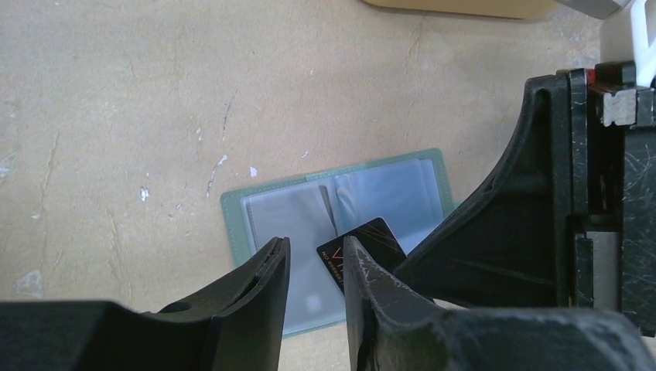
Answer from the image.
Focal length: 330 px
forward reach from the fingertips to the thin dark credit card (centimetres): 5
